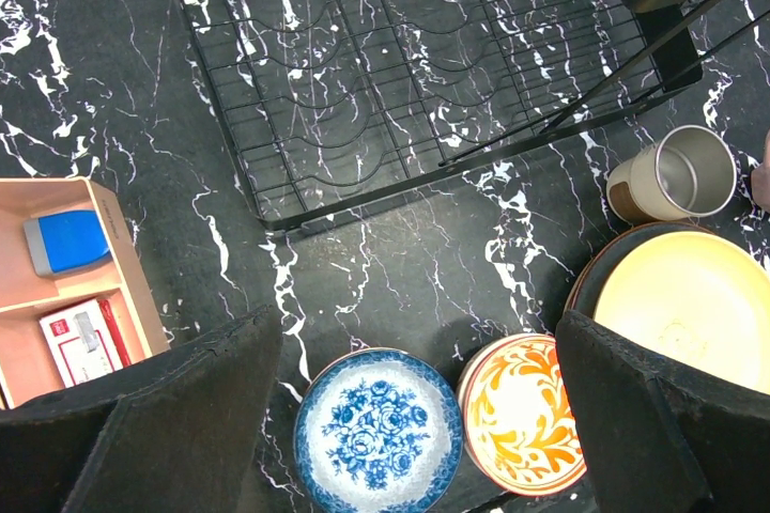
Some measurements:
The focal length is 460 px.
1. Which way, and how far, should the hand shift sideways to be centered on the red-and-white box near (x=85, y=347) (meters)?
About 0.233 m to the left.
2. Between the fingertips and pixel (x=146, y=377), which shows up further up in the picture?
In the picture, the fingertips appear further up.
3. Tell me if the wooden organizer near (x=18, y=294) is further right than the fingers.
No
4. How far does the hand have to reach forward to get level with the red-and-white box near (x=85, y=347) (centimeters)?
Still 7.4 cm.
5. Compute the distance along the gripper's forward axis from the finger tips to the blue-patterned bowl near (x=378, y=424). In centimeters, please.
5.2 cm or so.
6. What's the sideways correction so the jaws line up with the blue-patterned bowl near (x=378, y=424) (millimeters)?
Should be 35 mm to the left.
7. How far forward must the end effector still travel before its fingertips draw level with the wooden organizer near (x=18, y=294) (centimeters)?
9.5 cm from the fingertips.
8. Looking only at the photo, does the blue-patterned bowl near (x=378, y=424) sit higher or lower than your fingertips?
In the photo, the blue-patterned bowl near (x=378, y=424) appears lower than the fingertips.
